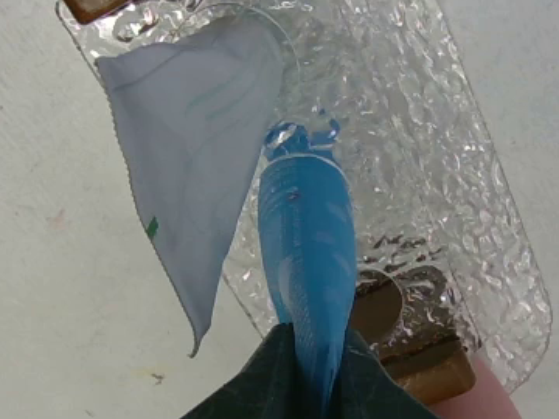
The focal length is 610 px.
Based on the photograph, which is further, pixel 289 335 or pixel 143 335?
pixel 143 335

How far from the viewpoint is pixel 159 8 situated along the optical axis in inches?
7.21

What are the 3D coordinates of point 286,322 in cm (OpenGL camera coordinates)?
(0.2, -2.7, -14.3)

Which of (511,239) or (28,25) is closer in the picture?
(28,25)

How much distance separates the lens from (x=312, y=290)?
136 mm

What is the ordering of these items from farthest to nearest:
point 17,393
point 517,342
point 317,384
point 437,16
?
point 17,393, point 517,342, point 437,16, point 317,384

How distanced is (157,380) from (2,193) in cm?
12.5

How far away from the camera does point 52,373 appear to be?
0.34m

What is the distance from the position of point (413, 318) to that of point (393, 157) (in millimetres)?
78

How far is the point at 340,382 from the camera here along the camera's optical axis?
0.340 ft

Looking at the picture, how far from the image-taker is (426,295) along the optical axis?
0.739ft

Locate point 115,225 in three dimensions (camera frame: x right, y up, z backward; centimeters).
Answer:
(-7.7, -0.8, -29.6)

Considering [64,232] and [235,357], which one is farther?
[235,357]

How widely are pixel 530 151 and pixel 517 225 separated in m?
0.04

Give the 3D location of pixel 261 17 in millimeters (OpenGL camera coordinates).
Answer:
(-5, 55, -184)

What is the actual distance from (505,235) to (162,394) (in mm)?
203

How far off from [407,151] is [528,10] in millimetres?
74

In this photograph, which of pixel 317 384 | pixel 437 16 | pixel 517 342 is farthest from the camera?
pixel 517 342

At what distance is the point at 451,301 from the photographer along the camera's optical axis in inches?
8.94

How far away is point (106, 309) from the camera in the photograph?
12.46 inches

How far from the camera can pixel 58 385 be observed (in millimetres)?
340

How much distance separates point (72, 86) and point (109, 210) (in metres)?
0.06

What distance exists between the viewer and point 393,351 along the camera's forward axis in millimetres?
232
